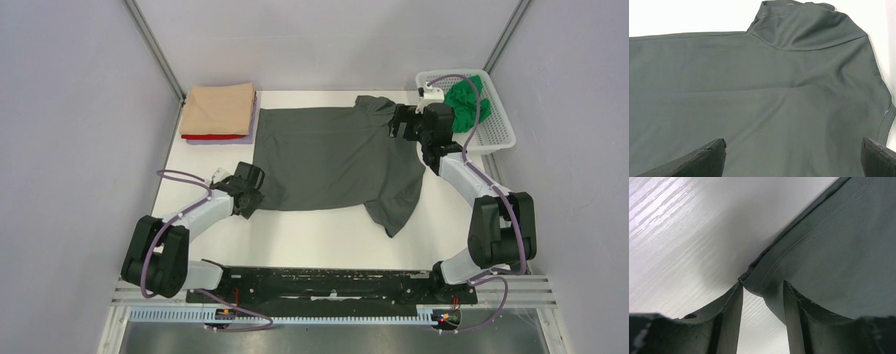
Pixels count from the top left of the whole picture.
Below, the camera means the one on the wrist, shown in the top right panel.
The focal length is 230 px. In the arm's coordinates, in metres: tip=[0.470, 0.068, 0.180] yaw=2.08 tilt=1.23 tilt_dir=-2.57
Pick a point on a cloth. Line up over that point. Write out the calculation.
Cloth: pixel (729, 94)
Where the gripper would land: (815, 170)
Error right in the picture ≈ -0.129 m
Error up in the picture ≈ 0.118 m
Picture right, in the arm's axes = (cos(yaw), sin(yaw)) = (cos(2.08), sin(2.08)) = (-0.487, 0.873)
Picture up, in the arm's axes = (-sin(yaw), cos(yaw)) = (-0.873, -0.487)
Move = error right * picture right + error up * picture up = -0.129 * (-0.487, 0.873) + 0.118 * (-0.873, -0.487) = (-0.040, -0.170) m
Target = tip + move = (0.470, 0.068) + (-0.040, -0.170) = (0.430, -0.102) m
Distance to move = sqrt((-0.040)^2 + (-0.170)^2) = 0.175 m
Lined up before moving (within 0.02 m)? 0.175 >= 0.02, so no
